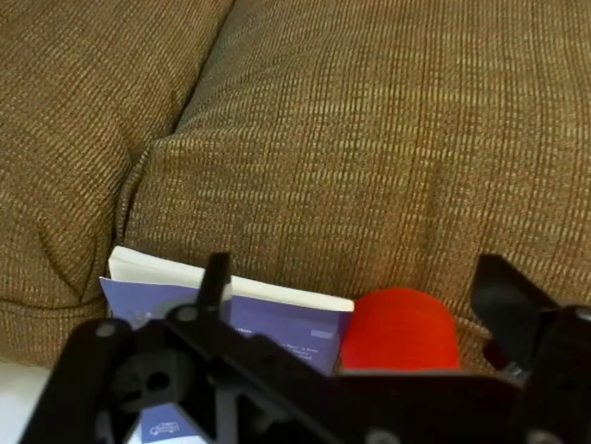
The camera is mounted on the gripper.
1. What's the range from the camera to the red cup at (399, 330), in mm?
Roughly 272 mm.
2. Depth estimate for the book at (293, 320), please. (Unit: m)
Roughly 0.283 m.
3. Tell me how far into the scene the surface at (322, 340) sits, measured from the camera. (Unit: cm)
Roughly 29.6 cm.
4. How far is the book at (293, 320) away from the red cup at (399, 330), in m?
Roughly 0.063 m.
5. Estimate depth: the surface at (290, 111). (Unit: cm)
Roughly 31.2 cm.
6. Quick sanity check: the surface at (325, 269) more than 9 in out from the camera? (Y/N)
Y.
